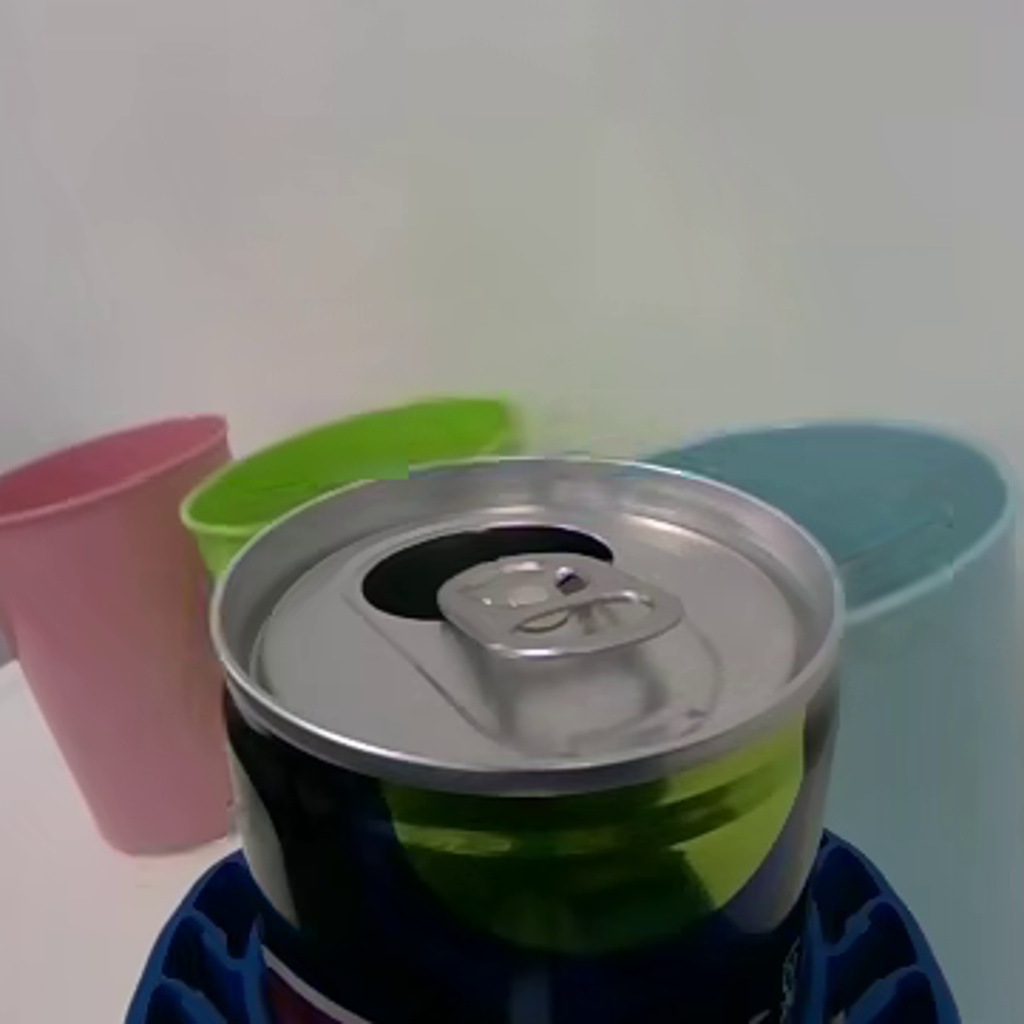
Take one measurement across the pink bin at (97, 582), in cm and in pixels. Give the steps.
Physical span: about 22.8 cm
Edges: (88, 806), (91, 440)
Span in the image = sqrt((91 - 88)^2 + (806 - 440)^2) = 366 px
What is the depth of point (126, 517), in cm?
58.5
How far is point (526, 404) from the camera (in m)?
0.595
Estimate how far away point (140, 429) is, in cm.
72.0
